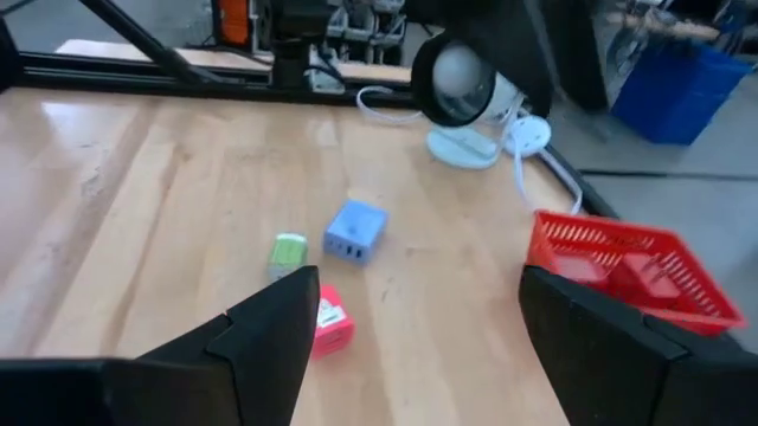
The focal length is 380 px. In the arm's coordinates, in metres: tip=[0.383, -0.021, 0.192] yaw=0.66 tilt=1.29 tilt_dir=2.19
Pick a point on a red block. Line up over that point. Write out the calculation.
Red block: at (335, 326)
Where the gripper would land: below the picture
Gap right in the picture ≈ -0.024 m
Gap up in the picture ≈ 0.090 m
Picture right, in the arm's axes = (cos(yaw), sin(yaw)) = (cos(0.66), sin(0.66)) = (0.790, 0.613)
Picture up, in the arm's axes = (-sin(yaw), cos(yaw)) = (-0.613, 0.790)
Move = gap right × picture right + gap up × picture up = -0.024 × (0.790, 0.613) + 0.090 × (-0.613, 0.790) = (-0.074, 0.056) m
Goal = tip + move = (0.383, -0.021) + (-0.074, 0.056) = (0.309, 0.035) m
Length of the move = √((-0.074)² + 0.056²) = 0.093 m
Lined up already (within 0.02 m)? 0.093 ≥ 0.02, so no
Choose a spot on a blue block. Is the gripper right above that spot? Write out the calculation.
Blue block: at (357, 226)
Where the gripper would land: below the picture
Gap right in the picture ≈ -0.015 m
Gap up in the picture ≈ 0.200 m
Picture right, in the arm's axes = (cos(yaw), sin(yaw)) = (cos(0.66), sin(0.66)) = (0.790, 0.613)
Picture up, in the arm's axes = (-sin(yaw), cos(yaw)) = (-0.613, 0.790)
Move = gap right × picture right + gap up × picture up = -0.015 × (0.790, 0.613) + 0.200 × (-0.613, 0.790) = (-0.134, 0.149) m
Goal = tip + move = (0.383, -0.021) + (-0.134, 0.149) = (0.249, 0.128) m
Length of the move = √((-0.134)² + 0.149²) = 0.200 m
Lined up (within 0.02 m)? 0.200 ≥ 0.02, so no
